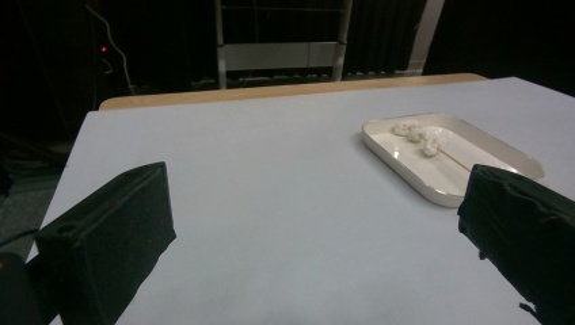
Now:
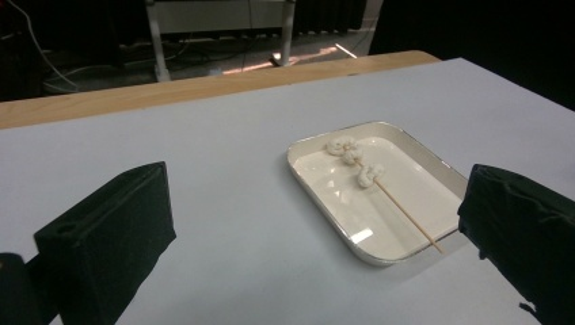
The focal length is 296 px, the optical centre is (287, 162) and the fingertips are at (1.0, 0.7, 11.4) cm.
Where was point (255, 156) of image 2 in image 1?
[333, 133]
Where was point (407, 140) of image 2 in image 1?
[466, 127]
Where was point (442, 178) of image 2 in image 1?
[504, 155]
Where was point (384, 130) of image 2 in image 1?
[445, 119]
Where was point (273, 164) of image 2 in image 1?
[347, 139]
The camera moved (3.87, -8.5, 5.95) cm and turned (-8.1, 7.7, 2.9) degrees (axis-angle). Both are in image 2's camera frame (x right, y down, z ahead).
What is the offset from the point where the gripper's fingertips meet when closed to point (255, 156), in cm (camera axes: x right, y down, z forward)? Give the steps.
In image 1: (333, 133)
Lens distortion: small
With the camera's turn undone = (333, 133) rotated by (8.1, -7.7, -2.9) degrees = (291, 89)
Disparity in y = 89 - 156 = -67 px
Pixels from centre = 89 - 162 = -73 px
Depth = (focal length * move down - pixels from centre * move ahead) / disparity = (296 * (-8.5) - (-73) * 5.95) / (-67) = (-2516 - (-434.35)) / (-67) = -2081.65 / (-67) = 31.1 cm
Right of the camera = (x - centre x) * depth / focal length = (255 - 287) * 31.1 / 296 = -3.4 cm
Down from the camera = (y - centre y) * depth / focal length = (156 - 162) * 31.1 / 296 = -0.6 cm
Offset = (right, down, depth) - fingertips = (-3.4, -0.6, 31.1) - (1.0, 0.7, 11.4) = (-4.4, -1.3, 19.7) cm
Between the fingers? no
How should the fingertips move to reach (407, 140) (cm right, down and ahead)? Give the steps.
In image 1: (466, 127)
Lens distortion: small
With the camera's turn undone = (466, 127) rotated by (8.1, -7.7, -2.9) degrees = (417, 80)
Disparity in y = 80 - 140 = -60 px
Pixels from centre = 80 - 162 = -82 px
Depth = (focal length * move down - pixels from centre * move ahead) / disparity = (296 * (-8.5) - (-82) * 5.95) / (-60) = (-2516 - (-487.9)) / (-60) = -2028.1 / (-60) = 33.8 cm
Right of the camera = (x - centre x) * depth / focal length = (407 - 287) * 33.8 / 296 = 13.7 cm
Down from the camera = (y - centre y) * depth / focal length = (140 - 162) * 33.8 / 296 = -2.5 cm
Offset = (right, down, depth) - fingertips = (13.7, -2.5, 33.8) - (1.0, 0.7, 11.4) = (12.7, -3.2, 22.4) cm
Between the fingers? no
